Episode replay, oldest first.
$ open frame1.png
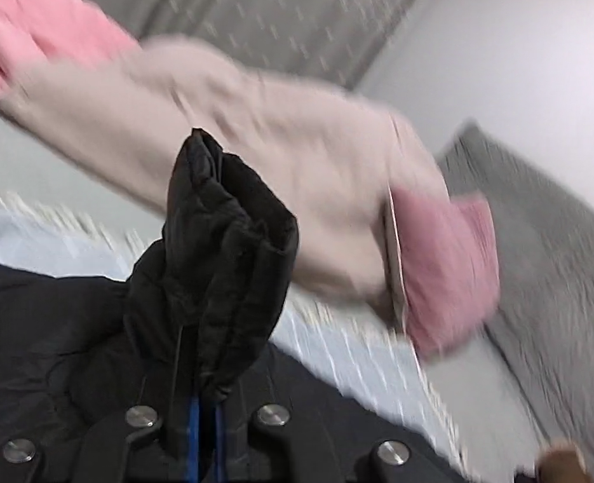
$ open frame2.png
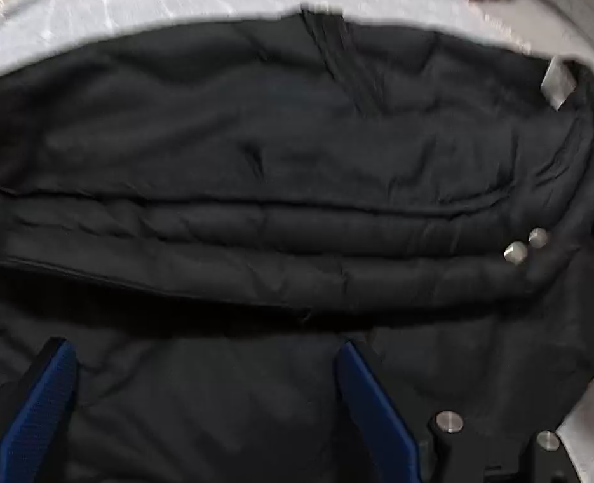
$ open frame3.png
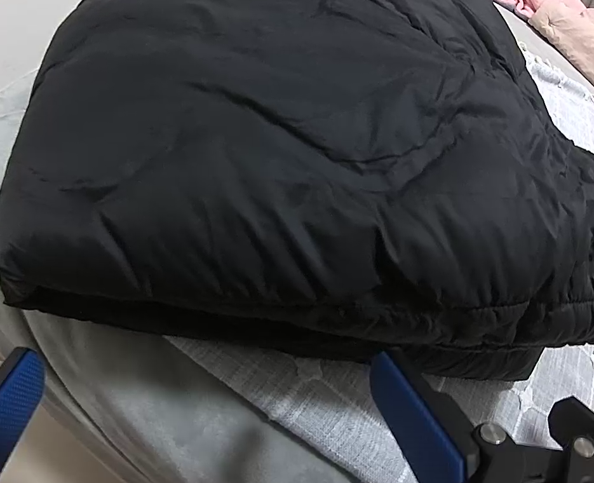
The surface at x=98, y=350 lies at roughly thirteen centimetres from the camera.
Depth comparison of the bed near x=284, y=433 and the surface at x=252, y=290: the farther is the bed near x=284, y=433.
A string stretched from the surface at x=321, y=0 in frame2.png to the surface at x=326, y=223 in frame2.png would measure forty-nine centimetres.
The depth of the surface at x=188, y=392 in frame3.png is thirteen centimetres.
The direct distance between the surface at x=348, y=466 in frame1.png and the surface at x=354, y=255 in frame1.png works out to sixty-seven centimetres.
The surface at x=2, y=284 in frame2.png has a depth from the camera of thirteen centimetres.
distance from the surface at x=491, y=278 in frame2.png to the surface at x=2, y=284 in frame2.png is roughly twenty-one centimetres
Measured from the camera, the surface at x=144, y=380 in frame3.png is thirteen centimetres away.
